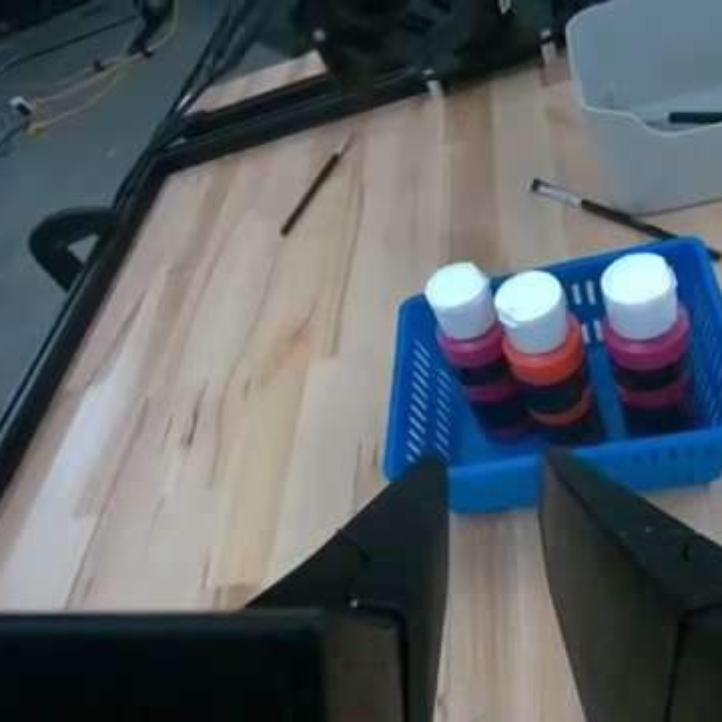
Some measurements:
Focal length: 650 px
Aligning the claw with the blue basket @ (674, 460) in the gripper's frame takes 8.4 centimetres right and 6.9 centimetres down.
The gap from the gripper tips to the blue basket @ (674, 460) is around 17.5 centimetres.
